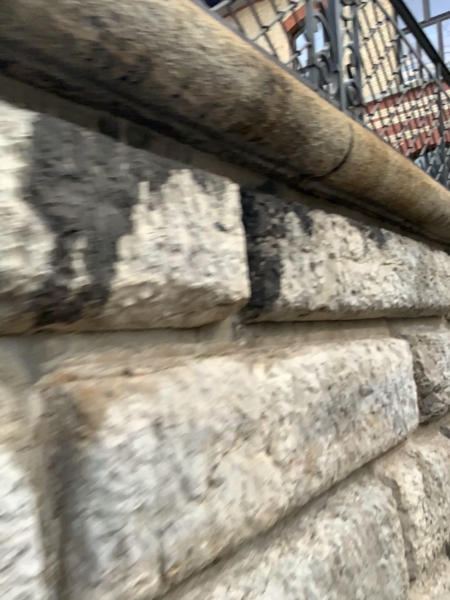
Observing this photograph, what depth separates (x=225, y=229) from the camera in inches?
42.0

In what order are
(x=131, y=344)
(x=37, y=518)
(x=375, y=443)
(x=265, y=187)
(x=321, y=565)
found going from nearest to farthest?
1. (x=37, y=518)
2. (x=131, y=344)
3. (x=321, y=565)
4. (x=265, y=187)
5. (x=375, y=443)

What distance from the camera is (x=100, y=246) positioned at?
2.59 ft

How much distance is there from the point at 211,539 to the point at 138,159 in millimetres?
682

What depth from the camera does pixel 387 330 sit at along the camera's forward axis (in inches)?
77.1

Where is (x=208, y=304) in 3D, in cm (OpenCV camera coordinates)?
(-3, 2, 102)

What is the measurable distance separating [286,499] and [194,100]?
0.84 meters

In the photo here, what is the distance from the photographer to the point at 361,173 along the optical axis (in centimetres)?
156

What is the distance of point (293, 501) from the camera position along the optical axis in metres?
1.11

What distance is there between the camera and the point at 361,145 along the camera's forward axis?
1.49 m

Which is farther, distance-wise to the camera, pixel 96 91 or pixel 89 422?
pixel 96 91

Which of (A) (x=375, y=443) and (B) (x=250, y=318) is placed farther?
(A) (x=375, y=443)

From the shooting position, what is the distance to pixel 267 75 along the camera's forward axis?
104 centimetres

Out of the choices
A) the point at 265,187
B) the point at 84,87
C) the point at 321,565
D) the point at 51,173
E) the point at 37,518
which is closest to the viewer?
the point at 37,518

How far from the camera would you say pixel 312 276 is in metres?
1.37

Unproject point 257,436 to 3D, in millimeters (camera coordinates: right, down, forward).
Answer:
(71, 297, 1049)

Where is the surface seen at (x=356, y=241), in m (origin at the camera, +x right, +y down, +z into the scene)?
(0.43, -0.17, 1.65)

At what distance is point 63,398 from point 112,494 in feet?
0.53

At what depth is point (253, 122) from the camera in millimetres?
1080

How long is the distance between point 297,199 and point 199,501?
3.04 feet

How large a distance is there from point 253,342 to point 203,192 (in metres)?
0.40

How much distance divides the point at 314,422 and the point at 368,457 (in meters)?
0.39

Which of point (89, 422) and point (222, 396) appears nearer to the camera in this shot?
point (89, 422)
